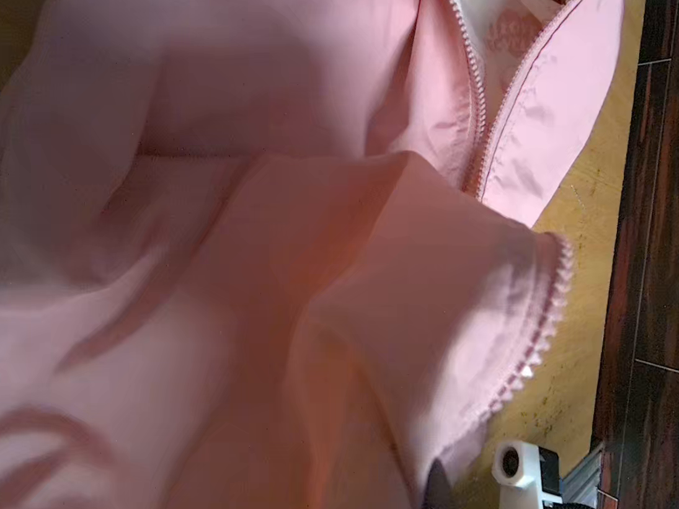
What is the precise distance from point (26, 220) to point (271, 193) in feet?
0.252

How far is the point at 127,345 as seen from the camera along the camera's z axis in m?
0.177

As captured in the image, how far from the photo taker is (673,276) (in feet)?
1.871

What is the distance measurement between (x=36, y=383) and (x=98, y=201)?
0.214 feet

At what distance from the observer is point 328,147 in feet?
0.720

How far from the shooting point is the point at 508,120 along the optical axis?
24.5 centimetres

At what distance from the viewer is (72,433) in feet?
0.571

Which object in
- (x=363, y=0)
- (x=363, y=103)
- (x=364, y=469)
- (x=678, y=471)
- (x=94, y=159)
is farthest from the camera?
(x=678, y=471)

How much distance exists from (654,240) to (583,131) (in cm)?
44.4

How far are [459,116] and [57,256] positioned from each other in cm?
20.9

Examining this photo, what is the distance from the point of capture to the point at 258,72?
0.187 metres

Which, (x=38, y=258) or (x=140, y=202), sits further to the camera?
(x=140, y=202)

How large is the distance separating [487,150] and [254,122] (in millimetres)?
137

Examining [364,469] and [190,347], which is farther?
[190,347]

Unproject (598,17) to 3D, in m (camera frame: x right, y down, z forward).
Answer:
(0.161, -0.138, 0.235)

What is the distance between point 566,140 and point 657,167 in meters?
0.461

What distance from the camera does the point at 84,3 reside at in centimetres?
13.6

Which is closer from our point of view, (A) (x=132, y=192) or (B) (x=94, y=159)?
(B) (x=94, y=159)

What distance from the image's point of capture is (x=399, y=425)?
0.272ft

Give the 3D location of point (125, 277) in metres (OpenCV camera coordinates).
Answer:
(-0.077, 0.008, 0.171)

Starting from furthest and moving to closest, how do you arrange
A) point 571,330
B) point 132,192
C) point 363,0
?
point 571,330 → point 363,0 → point 132,192

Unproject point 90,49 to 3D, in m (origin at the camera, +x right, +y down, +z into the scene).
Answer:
(-0.074, -0.059, 0.140)

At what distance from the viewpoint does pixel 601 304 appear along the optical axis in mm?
579
